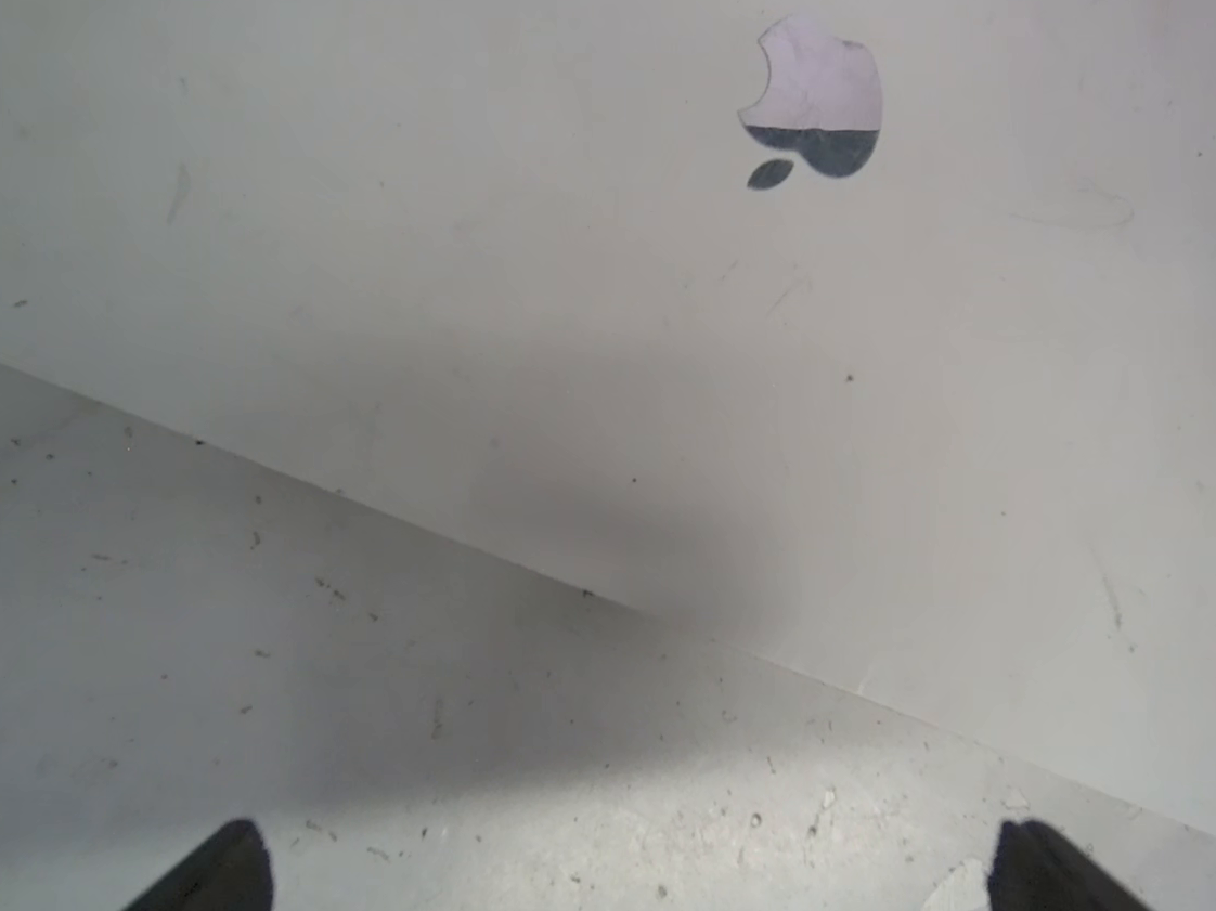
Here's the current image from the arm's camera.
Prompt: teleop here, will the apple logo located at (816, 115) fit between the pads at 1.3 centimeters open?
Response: no

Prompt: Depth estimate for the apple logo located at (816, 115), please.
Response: 6.0 inches

